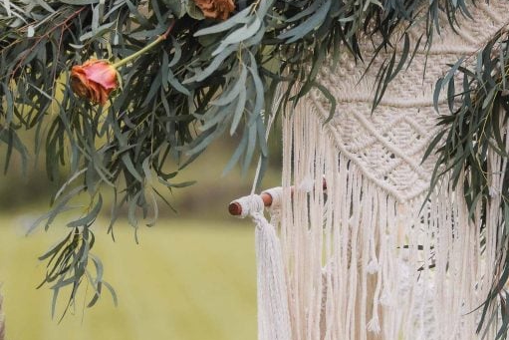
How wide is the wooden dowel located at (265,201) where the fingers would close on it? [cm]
1.5 centimeters
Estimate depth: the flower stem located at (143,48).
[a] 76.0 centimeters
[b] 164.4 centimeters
b
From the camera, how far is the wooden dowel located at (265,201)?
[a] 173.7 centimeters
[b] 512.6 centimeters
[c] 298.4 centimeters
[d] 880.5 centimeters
a
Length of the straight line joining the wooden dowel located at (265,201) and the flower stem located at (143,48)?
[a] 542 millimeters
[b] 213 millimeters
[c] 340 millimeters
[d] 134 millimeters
b
